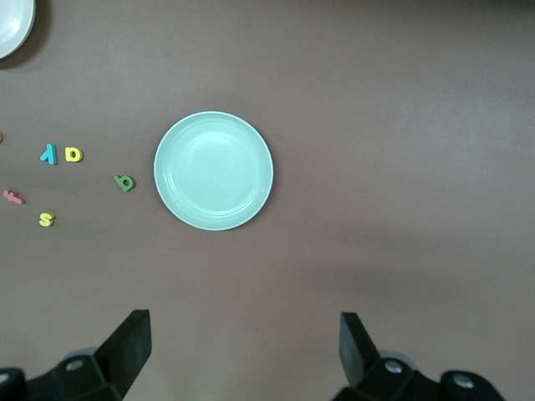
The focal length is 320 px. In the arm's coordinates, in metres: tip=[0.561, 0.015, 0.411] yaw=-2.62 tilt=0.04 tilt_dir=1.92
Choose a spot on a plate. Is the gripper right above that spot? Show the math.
Plate: pixel (212, 160)
Going straight down, the gripper lands at: (262, 200)
Gap right in the picture ≈ -0.084 m
Gap up in the picture ≈ 0.068 m
Picture right, in the arm's axes = (cos(yaw), sin(yaw)) = (cos(-2.62), sin(-2.62)) = (-0.867, -0.498)
Picture up, in the arm's axes = (-sin(yaw), cos(yaw)) = (0.498, -0.867)
Move = gap right * picture right + gap up * picture up = -0.084 * (-0.867, -0.498) + 0.068 * (0.498, -0.867) = (0.107, -0.017) m
New position = tip + move = (0.561, 0.015) + (0.107, -0.017) = (0.668, -0.002) m
Distance to move = sqrt(0.107^2 + (-0.017)^2) = 0.108 m
Lined up (within 0.02 m)? 0.108 >= 0.02, so no
